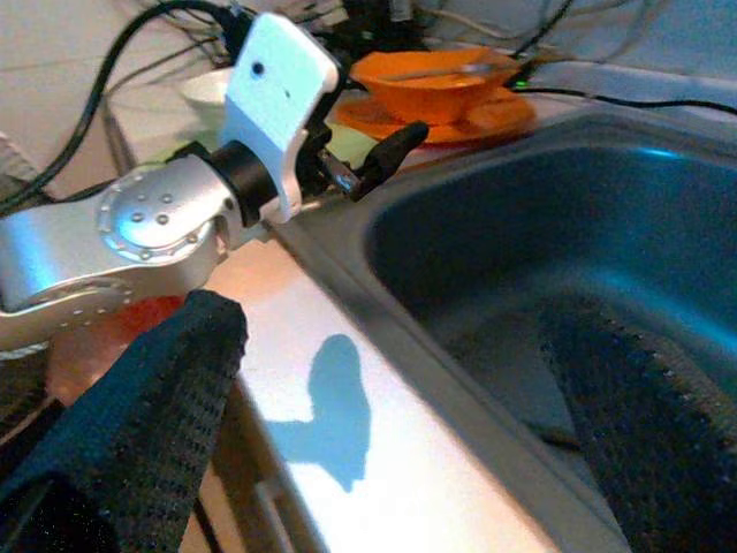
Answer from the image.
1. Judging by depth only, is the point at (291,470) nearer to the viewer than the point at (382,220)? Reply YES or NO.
YES
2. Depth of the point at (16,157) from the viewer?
Around 52.1cm.
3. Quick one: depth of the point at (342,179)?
The depth is 26.5cm.
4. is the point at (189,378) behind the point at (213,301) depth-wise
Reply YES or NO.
NO
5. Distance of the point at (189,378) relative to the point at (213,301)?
Straight line: 2.3cm.
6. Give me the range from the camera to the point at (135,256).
About 20.8cm from the camera.
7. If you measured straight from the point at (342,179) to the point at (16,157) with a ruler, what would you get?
Somewhere around 46.8cm.
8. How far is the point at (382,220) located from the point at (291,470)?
23.4cm
